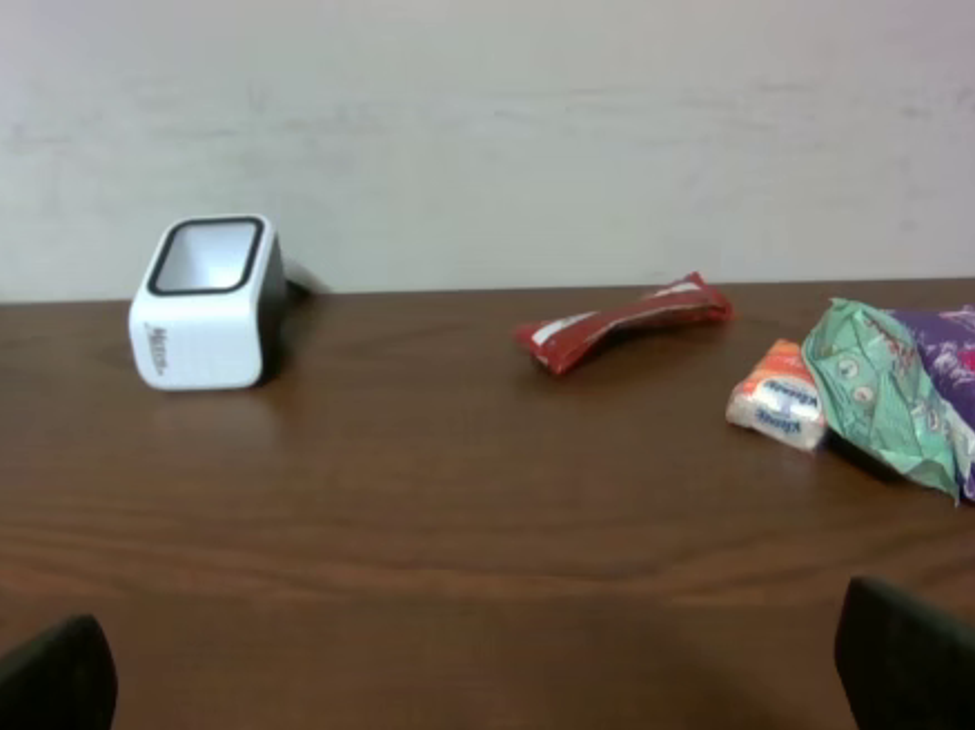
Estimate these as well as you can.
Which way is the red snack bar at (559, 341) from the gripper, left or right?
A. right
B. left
A. right
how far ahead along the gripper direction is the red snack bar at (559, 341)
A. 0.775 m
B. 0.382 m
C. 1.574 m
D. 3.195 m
B. 0.382 m
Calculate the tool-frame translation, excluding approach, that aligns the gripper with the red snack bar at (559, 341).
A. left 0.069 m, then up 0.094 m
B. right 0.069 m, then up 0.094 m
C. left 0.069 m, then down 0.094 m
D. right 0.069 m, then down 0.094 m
D. right 0.069 m, then down 0.094 m
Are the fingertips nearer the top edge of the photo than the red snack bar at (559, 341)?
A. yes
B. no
B. no
